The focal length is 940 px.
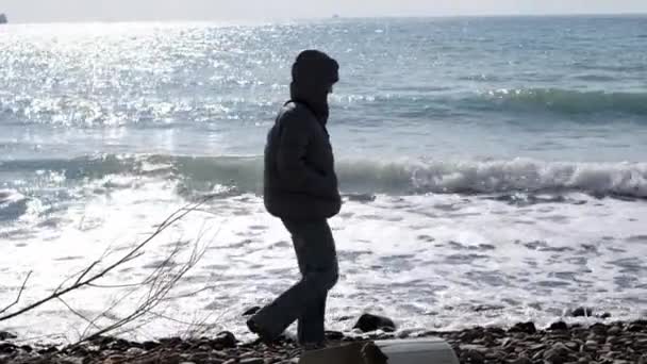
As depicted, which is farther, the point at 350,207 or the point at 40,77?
the point at 40,77

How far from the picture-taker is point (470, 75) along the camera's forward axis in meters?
33.6

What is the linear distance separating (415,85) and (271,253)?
2232 centimetres

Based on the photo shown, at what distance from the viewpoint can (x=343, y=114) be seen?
79.7ft

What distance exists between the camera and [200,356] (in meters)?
5.71

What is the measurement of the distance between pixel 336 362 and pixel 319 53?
206 cm

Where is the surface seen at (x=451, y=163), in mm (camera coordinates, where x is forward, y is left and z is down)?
(16000, -2190, -318)

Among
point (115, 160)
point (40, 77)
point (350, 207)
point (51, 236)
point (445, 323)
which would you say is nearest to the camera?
point (445, 323)

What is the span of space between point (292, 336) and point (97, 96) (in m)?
26.5

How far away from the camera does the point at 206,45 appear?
228 feet

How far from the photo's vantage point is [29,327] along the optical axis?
6977mm

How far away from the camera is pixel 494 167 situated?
1527 cm

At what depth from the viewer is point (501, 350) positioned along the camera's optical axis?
18.2 feet

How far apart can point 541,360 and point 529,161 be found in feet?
34.7

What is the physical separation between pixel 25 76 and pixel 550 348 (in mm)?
39641

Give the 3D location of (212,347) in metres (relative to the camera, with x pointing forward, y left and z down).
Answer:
(6.19, 0.73, 1.09)

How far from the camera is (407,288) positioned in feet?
26.0

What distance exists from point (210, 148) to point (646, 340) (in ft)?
47.1

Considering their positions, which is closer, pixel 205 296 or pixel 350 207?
pixel 205 296

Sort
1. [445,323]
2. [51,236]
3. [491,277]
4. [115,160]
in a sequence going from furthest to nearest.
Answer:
[115,160] → [51,236] → [491,277] → [445,323]

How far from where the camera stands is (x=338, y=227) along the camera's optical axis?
1071 cm

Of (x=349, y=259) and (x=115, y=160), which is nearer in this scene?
(x=349, y=259)

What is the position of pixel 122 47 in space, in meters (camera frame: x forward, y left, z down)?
(72.25, 15.47, -10.38)
